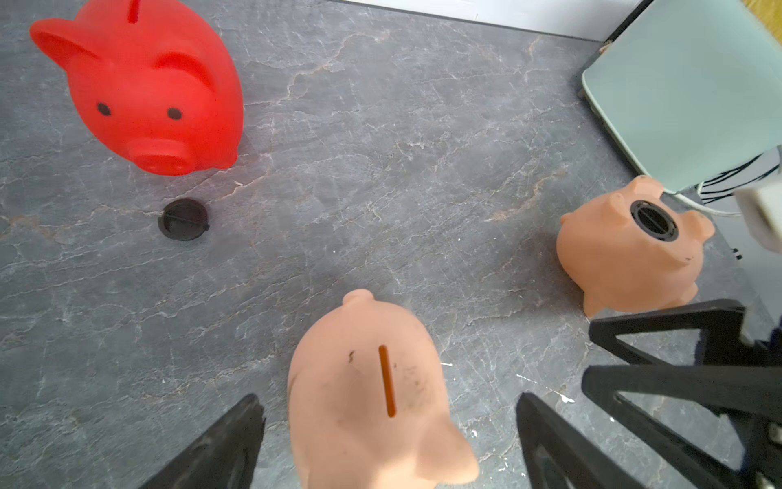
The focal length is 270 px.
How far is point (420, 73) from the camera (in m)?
0.38
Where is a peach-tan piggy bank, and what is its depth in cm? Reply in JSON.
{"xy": [376, 435], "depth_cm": 12.9}
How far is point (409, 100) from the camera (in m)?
0.35
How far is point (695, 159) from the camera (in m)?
0.36
